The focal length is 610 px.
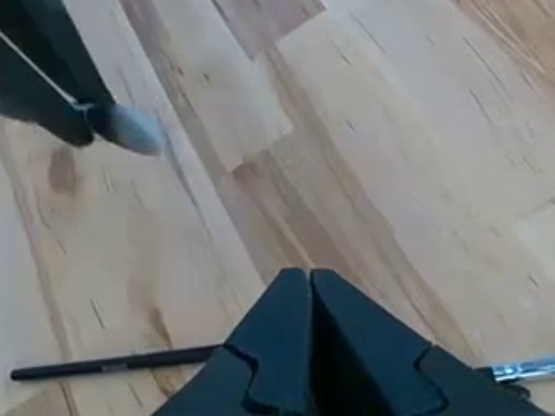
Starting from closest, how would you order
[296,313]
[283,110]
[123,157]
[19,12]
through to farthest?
[296,313], [19,12], [283,110], [123,157]

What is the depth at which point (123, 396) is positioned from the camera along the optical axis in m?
0.244

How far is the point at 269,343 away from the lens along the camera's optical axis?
7.5 cm

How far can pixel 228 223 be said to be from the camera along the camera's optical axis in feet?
0.852

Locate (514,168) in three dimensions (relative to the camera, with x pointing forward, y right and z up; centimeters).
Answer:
(22.7, 8.7, 1.5)

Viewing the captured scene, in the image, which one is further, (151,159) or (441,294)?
(151,159)

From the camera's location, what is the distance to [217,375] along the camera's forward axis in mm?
67

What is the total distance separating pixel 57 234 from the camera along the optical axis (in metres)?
0.289

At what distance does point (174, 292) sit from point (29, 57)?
0.112m

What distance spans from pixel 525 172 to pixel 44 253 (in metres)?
0.214

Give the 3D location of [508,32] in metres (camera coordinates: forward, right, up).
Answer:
(0.251, 0.095, 0.072)

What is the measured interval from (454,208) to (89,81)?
0.137m

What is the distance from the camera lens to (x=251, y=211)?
0.258 meters

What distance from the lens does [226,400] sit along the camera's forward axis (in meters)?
0.062

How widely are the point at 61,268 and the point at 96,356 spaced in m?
0.049

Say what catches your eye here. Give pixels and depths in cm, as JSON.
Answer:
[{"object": "loose brush", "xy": [548, 366], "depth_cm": 19.6}]

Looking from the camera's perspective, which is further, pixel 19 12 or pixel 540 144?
pixel 540 144

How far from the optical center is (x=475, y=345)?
8.15 inches
